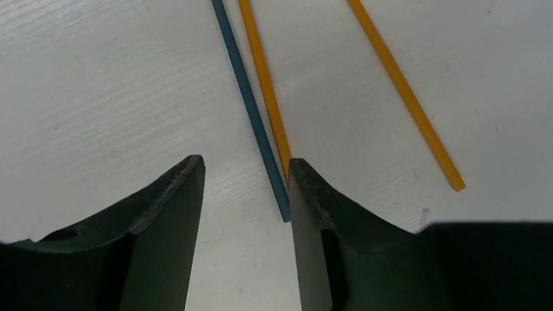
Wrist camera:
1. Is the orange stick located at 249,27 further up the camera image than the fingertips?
Yes.
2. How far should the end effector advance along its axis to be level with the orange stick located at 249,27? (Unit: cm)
That'd be 7.4 centimetres.
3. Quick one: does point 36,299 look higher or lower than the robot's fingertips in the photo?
In the photo, point 36,299 appears lower than the robot's fingertips.
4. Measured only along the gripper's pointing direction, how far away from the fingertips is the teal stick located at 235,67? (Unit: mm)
About 62 millimetres along the axis.
